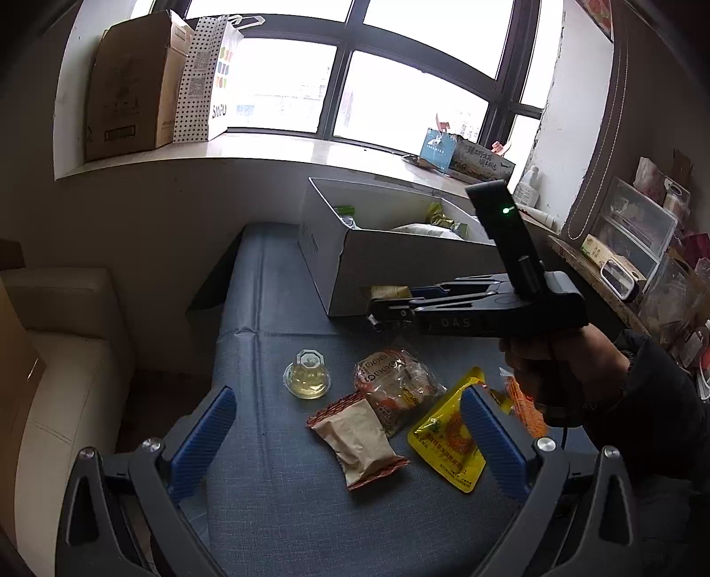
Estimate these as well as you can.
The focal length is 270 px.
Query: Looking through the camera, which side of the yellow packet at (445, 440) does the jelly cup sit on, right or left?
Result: left
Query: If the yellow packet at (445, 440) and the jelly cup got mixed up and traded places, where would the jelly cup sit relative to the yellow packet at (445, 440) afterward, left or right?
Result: right
